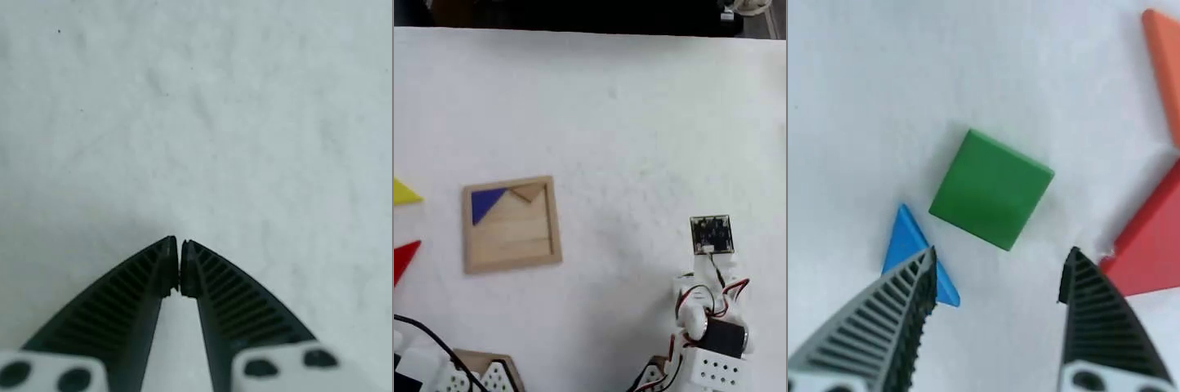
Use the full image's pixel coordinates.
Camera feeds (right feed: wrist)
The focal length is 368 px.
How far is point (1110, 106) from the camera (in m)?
0.136
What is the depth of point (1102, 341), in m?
0.087
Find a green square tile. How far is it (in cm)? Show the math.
Pixel: (990, 190)
Edges: (948, 169), (1032, 212)
Size in the image = √((1032 − 948)² + (212 − 169)²) = 94 px
Actual size ≈ 3.6 cm
Distance from the camera = focal length × actual size / size in the image = 368 × 3.6 / 94 = 14.1 cm
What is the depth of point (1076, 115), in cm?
13.8
